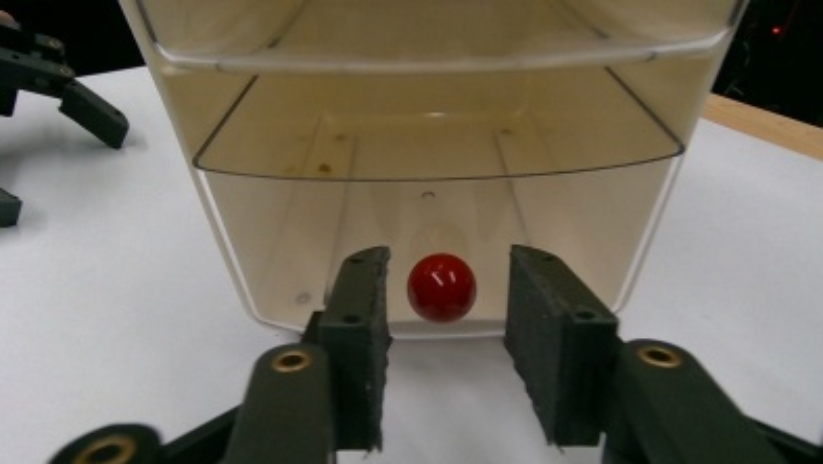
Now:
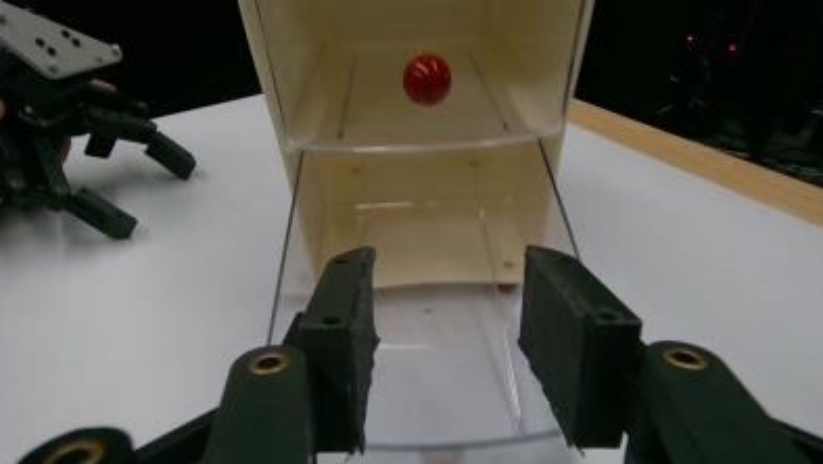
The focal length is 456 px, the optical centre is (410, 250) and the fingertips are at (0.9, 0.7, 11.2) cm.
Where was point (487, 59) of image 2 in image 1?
out of view
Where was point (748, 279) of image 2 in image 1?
out of view
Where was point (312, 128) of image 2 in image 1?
[225, 34]
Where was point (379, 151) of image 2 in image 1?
[345, 71]
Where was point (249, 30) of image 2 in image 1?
out of view
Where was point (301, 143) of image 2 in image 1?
[197, 56]
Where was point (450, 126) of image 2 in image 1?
[478, 35]
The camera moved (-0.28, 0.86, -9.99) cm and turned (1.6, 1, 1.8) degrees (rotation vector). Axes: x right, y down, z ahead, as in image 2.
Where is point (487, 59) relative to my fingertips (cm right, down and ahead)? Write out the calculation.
In image 1: out of view, so can't triangulate
Estimated depth: about 27.9 cm
Right of the camera = (x - centre x) * depth / focal length = (487 - 410) * 27.9 / 456 = 4.7 cm
Down from the camera = (y - centre y) * depth / focal length = (59 - 250) * 27.9 / 456 = -11.7 cm
Offset = (right, down, depth) - fingertips = (4.7, -11.7, 27.9) - (0.9, 0.7, 11.2) = (3.8, -12.4, 16.7) cm
Is that point where the fingertips would close? no
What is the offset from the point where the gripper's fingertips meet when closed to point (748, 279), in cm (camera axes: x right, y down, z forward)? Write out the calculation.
In image 1: out of view, so can't triangulate
Estimated depth: about 27.4 cm
Right of the camera: about 20.6 cm
Down from the camera: about 1.7 cm
Offset = (right, down, depth) - fingertips = (20.6, 1.7, 27.4) - (0.9, 0.7, 11.2) = (19.7, 1.0, 16.2) cm
Is that point where the fingertips would close? no
